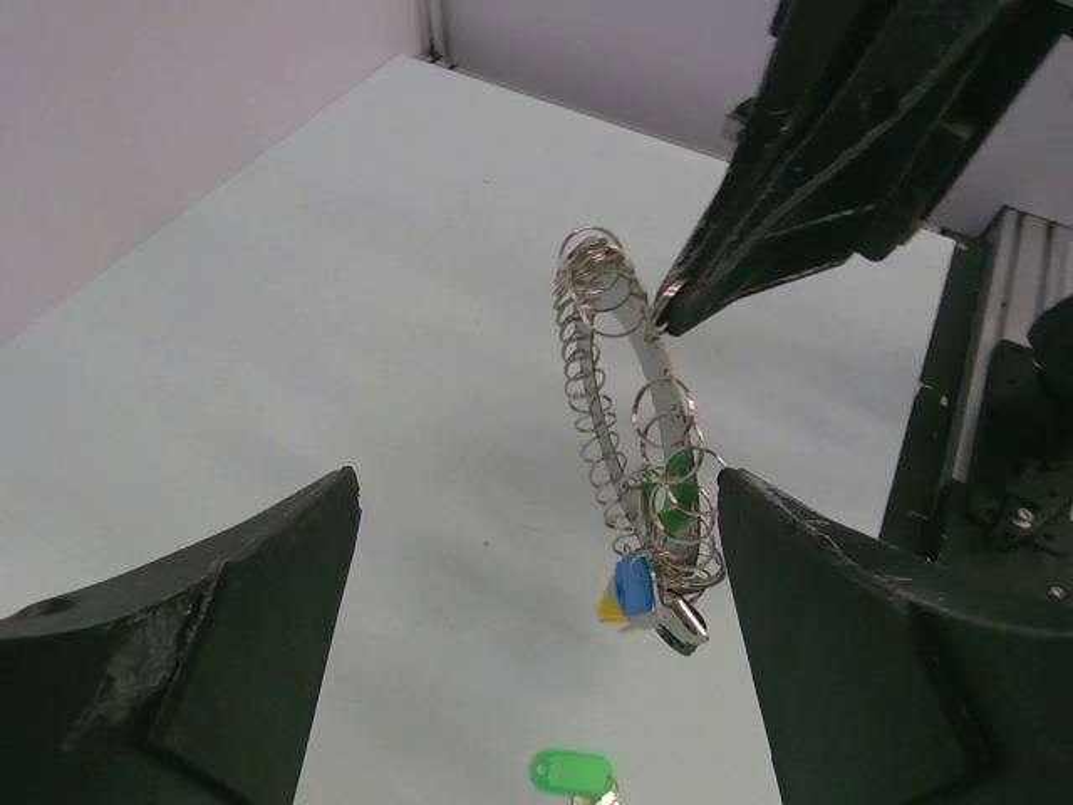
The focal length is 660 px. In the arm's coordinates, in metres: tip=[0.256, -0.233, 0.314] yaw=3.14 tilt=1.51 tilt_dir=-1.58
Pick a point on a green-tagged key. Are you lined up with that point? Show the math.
Green-tagged key: at (557, 770)
Spot straight below the gripper: (530, 733)
Gap right in the picture ~ 0.016 m
Gap up in the picture ~ -0.021 m
Picture right, in the arm's axes = (cos(yaw), sin(yaw)) = (cos(3.14), sin(3.14)) = (-1.000, 0.002)
Picture up, in the arm's axes = (-sin(yaw), cos(yaw)) = (-0.002, -1.000)
Move = gap right * picture right + gap up * picture up = 0.016 * (-1.000, 0.002) + (-0.021) * (-0.002, -1.000) = (-0.016, 0.021) m
Target = tip + move = (0.256, -0.233) + (-0.016, 0.021) = (0.240, -0.212) m
Length of the move = sqrt((-0.016)**2 + 0.021**2) = 0.026 m
Lined up (within 0.02 m)? 0.026 >= 0.02, so no
